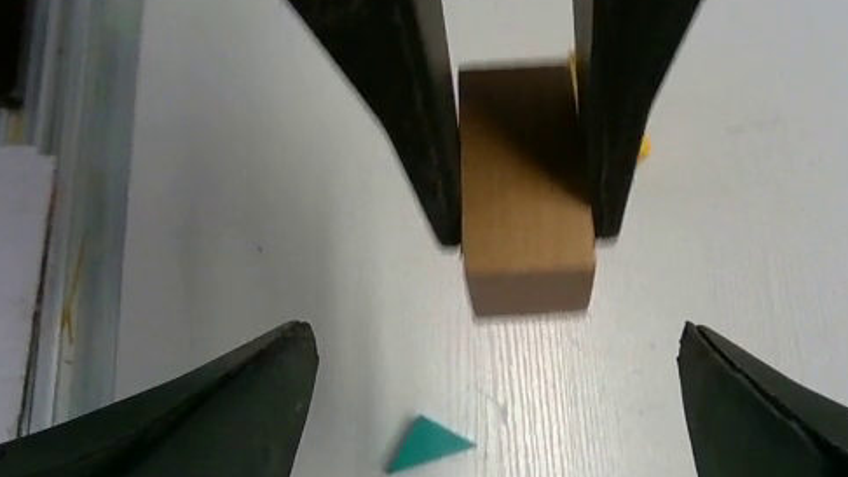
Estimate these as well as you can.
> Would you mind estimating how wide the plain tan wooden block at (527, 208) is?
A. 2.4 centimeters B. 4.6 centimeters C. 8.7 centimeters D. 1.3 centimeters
A
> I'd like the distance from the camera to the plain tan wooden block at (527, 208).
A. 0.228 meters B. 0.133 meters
B
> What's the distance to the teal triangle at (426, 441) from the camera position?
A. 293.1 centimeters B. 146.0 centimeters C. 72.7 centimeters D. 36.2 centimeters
D
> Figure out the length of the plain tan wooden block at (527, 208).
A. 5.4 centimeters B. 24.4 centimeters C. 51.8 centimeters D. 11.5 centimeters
A
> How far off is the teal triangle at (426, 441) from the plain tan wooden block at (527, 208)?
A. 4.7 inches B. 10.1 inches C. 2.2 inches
B
